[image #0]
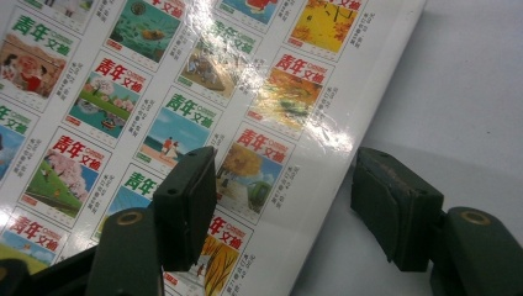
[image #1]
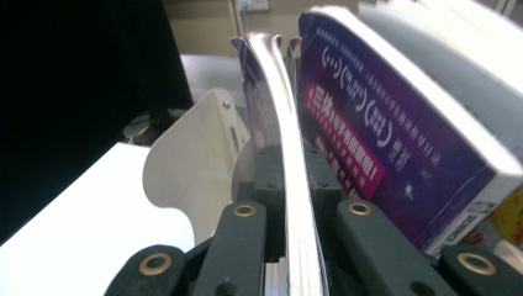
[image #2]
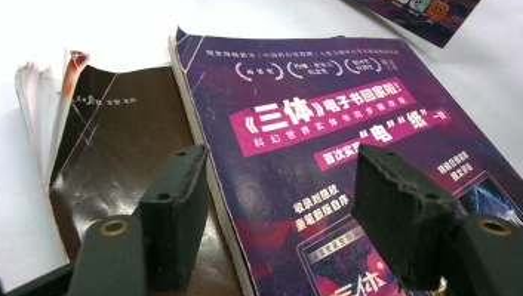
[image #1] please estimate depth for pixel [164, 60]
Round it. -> 137 centimetres
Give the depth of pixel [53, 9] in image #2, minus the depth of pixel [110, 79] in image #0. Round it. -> 8 centimetres
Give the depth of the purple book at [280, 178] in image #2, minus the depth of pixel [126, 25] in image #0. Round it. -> 3 centimetres
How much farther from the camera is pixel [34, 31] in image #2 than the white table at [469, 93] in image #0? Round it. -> 7 centimetres
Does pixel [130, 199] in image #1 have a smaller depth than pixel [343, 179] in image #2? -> no
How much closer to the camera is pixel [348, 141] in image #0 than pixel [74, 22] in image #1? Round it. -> 107 centimetres
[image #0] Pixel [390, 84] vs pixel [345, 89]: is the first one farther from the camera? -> yes
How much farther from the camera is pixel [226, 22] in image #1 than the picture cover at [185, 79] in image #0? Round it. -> 139 centimetres
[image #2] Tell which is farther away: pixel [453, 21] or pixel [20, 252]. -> pixel [453, 21]
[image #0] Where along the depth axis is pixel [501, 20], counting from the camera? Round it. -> 11 centimetres
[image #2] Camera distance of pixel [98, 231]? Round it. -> 7 centimetres
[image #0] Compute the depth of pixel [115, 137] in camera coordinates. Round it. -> 11 centimetres
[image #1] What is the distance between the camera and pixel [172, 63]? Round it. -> 138 centimetres
